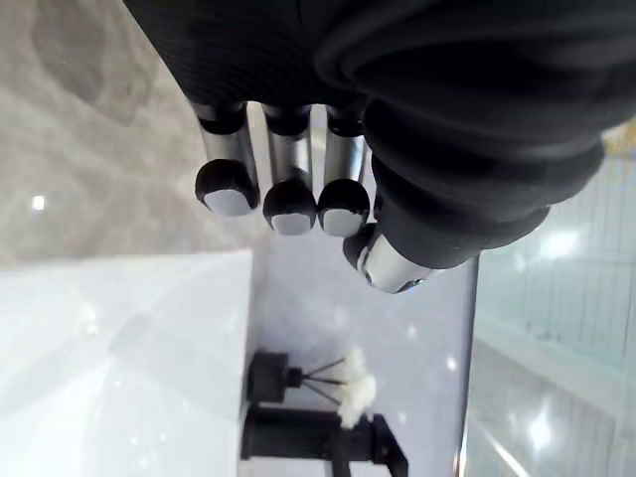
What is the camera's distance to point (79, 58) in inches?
5.01

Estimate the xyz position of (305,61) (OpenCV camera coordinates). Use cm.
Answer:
(-0.5, -4.1, 6.5)

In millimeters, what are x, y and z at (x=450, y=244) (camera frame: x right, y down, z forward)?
(29, -1, 71)

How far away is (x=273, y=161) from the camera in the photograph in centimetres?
12.0

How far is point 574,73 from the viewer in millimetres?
39

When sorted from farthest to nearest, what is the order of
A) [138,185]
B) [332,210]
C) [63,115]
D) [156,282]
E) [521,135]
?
[156,282], [138,185], [63,115], [332,210], [521,135]

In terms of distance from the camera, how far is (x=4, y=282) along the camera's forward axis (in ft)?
0.468

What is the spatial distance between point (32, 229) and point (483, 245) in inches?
7.10

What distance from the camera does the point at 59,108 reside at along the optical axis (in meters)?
0.132

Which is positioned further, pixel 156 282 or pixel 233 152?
pixel 156 282

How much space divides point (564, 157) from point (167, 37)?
0.263 feet

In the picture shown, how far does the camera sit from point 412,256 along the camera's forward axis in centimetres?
8.5

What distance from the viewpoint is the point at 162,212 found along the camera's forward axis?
18.9 centimetres

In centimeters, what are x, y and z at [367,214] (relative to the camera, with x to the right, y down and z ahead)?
(1.4, -1.2, 10.7)

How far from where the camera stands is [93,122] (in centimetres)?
14.4

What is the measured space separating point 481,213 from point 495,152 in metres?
0.015

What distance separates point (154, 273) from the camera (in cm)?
24.7

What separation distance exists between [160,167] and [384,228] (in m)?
0.147

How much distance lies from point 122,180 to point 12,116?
0.162ft

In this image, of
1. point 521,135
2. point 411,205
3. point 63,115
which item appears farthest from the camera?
point 63,115

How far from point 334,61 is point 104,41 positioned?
5.37 inches

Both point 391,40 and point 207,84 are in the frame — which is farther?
point 207,84

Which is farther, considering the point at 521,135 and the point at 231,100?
the point at 231,100
